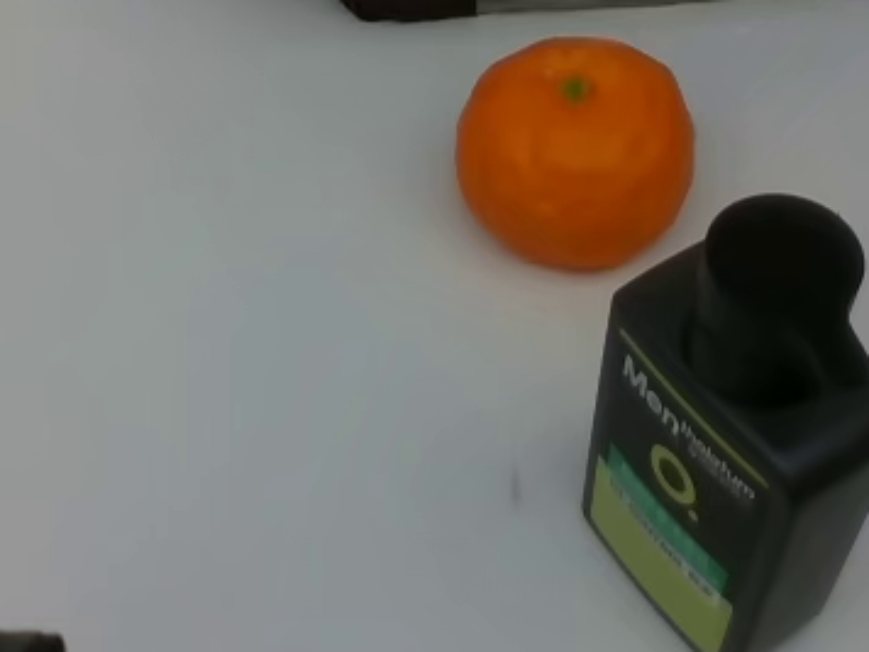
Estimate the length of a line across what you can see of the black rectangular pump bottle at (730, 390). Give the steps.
True size ≈ 8.1 cm
Endpoints: (641, 276), (851, 546)
Size in pixels = √((851 − 641)² + (546 − 276)²) = 342 px
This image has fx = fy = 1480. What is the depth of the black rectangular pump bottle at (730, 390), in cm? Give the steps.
Depth = focal length × true size / size in pixels = 1480 × 8.1 / 342 = 35.1 cm
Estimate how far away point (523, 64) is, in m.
0.46
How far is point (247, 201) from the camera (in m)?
0.48
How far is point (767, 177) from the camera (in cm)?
49.3
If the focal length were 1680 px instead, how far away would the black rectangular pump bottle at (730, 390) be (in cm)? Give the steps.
Depth = focal length × true size / size in pixels = 1680 × 8.1 / 342 = 39.8 cm
